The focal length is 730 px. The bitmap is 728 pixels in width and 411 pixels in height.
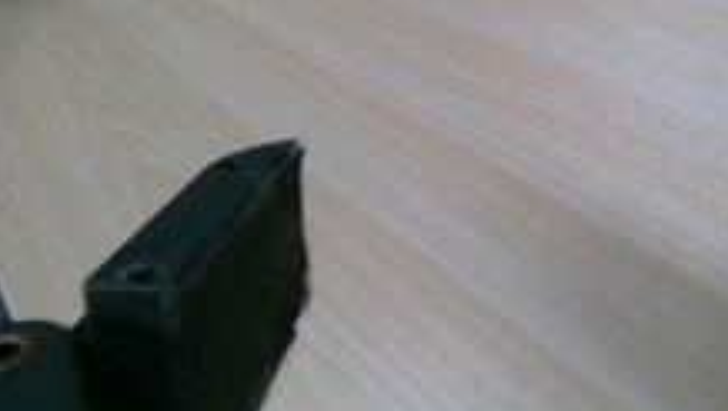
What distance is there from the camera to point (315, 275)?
0.659 feet

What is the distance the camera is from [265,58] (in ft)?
0.86

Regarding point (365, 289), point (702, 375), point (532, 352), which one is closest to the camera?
point (702, 375)

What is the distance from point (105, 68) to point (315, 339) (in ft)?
0.67

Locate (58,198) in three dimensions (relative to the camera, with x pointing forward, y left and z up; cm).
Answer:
(31.5, 12.0, 0.4)

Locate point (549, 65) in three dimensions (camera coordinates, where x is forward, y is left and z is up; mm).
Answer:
(175, -46, 35)

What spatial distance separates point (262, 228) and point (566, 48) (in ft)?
0.38

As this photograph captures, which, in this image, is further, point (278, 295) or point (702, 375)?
point (702, 375)

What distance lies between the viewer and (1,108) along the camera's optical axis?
15.63 inches

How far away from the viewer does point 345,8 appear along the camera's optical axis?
0.24 m

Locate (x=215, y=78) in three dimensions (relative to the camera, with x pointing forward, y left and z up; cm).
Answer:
(27.6, 5.4, 4.7)

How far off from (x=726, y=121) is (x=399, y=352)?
90mm

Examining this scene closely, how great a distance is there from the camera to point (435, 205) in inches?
7.19

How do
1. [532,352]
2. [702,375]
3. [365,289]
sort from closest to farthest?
[702,375], [532,352], [365,289]

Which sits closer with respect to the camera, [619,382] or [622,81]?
[619,382]

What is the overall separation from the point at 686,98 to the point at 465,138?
0.06 meters

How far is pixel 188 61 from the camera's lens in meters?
0.29

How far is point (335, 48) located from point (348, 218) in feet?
0.21

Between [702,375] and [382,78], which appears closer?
[702,375]

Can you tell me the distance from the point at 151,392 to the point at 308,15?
201mm

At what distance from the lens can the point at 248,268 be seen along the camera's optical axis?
83 millimetres

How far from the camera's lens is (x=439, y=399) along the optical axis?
16.1cm

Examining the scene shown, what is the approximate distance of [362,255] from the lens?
0.630 feet
